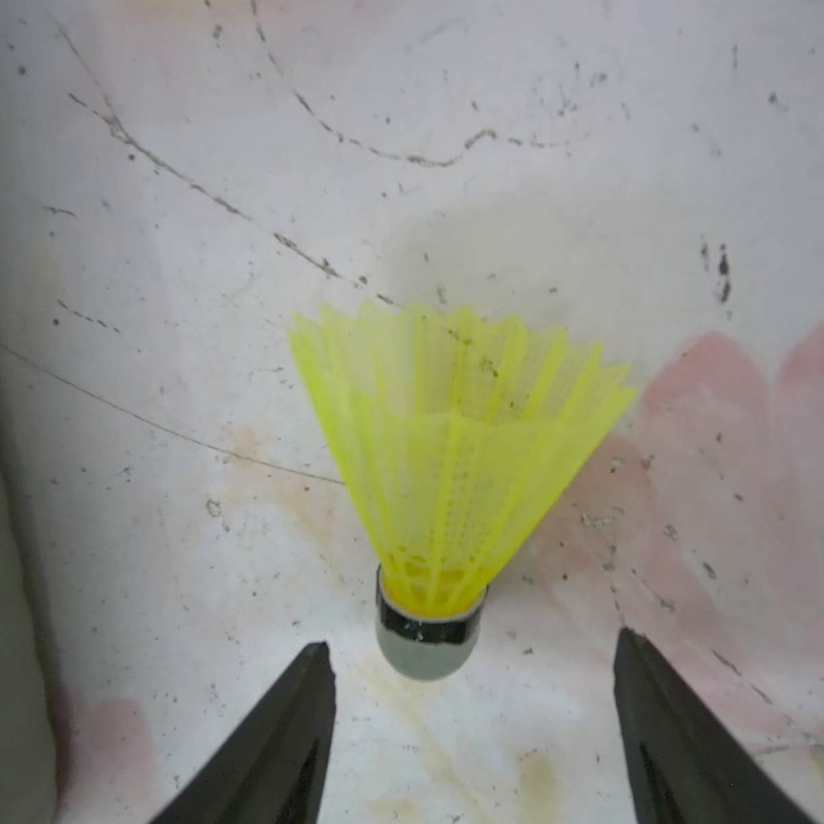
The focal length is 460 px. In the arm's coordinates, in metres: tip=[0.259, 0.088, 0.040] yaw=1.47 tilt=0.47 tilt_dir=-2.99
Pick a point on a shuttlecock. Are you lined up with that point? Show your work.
Shuttlecock: pixel (465, 413)
Where the gripper would land: (479, 640)
Gap right in the picture ≈ -0.005 m
Gap up in the picture ≈ 0.048 m
Picture right, in the arm's axes = (cos(yaw), sin(yaw)) = (cos(1.47), sin(1.47)) = (0.101, 0.995)
Picture up, in the arm's axes = (-sin(yaw), cos(yaw)) = (-0.995, 0.101)
Move = gap right × picture right + gap up × picture up = -0.005 × (0.101, 0.995) + 0.048 × (-0.995, 0.101) = (-0.048, 0.000) m
Goal = tip + move = (0.259, 0.088) + (-0.048, 0.000) = (0.211, 0.088) m
Length of the move = √((-0.048)² + 0.000²) = 0.048 m
Lined up (within 0.02 m)? 0.048 ≥ 0.02, so no
